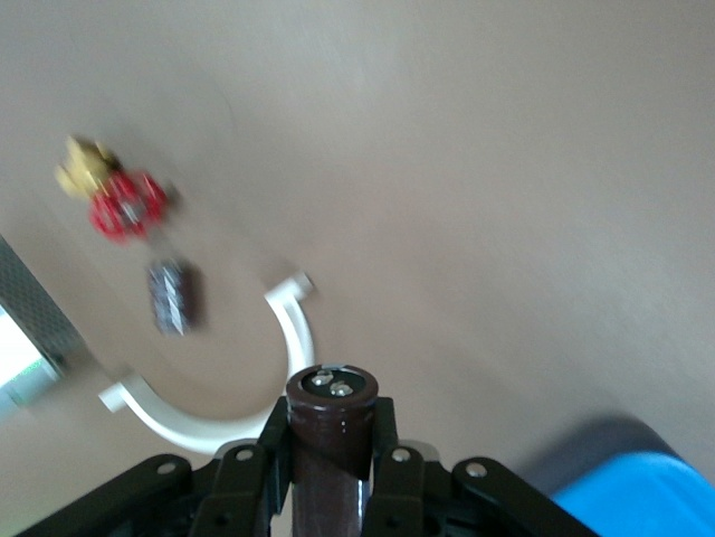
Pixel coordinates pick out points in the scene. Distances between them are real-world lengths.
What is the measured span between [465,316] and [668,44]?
20.3cm

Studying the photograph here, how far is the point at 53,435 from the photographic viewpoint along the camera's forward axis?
1.297 feet

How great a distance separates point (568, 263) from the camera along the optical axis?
0.289m

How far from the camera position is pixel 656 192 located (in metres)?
0.270

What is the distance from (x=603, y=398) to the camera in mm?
309

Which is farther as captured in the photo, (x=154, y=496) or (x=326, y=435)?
(x=326, y=435)

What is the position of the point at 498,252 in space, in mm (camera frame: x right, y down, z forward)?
(94, -14, 294)

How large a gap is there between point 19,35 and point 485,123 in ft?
1.086

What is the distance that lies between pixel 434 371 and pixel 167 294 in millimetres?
203

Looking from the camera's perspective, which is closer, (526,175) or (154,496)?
(154,496)

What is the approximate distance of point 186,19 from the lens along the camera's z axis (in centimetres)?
28.7

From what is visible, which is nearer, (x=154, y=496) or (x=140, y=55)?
(x=154, y=496)

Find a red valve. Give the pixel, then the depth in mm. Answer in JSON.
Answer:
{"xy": [126, 213], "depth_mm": 289}

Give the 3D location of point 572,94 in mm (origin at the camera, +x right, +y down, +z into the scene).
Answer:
(130, -110, 264)

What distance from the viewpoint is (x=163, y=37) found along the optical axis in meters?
0.291

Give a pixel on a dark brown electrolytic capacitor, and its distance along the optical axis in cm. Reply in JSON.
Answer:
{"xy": [332, 442], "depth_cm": 13.2}

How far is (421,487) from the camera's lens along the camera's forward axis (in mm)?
102

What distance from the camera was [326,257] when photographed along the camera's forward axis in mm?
314

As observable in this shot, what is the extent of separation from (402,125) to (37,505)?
0.490m
